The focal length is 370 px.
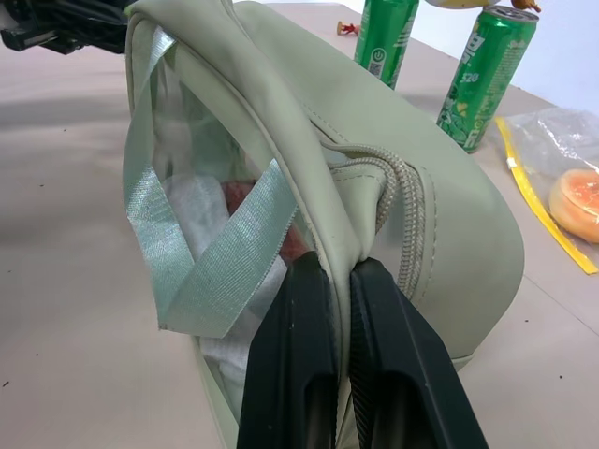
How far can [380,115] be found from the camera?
4.93 inches

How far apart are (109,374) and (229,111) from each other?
16.5cm

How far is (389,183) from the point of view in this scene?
0.094 m

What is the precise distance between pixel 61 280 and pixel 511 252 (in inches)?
10.13

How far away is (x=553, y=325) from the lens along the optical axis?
25.7 centimetres

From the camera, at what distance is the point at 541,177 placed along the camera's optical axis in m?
0.370

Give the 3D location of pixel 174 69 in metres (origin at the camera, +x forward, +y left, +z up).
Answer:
(0.148, 0.048, 0.062)

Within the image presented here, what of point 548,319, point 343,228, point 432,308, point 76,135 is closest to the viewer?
point 343,228

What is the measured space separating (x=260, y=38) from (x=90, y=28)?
132mm

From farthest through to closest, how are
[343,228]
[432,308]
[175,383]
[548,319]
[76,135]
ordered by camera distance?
[76,135] → [548,319] → [175,383] → [432,308] → [343,228]

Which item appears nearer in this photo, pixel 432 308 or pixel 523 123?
pixel 432 308

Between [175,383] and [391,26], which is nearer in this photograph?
[175,383]

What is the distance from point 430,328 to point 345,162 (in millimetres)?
52

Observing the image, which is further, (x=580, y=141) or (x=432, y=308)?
(x=580, y=141)

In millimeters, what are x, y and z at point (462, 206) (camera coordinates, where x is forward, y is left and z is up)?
(100, -46, 5)

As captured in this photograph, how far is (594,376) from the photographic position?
0.231 meters

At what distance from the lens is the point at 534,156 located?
0.395 meters

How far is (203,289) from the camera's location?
0.119 meters

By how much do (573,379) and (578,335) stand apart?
3.9cm

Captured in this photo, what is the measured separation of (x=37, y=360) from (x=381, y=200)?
0.214m

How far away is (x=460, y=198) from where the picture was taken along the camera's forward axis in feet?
0.330

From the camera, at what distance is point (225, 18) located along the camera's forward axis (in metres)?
0.123

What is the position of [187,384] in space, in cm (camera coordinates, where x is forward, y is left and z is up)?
(20.1, 5.9, -8.9)
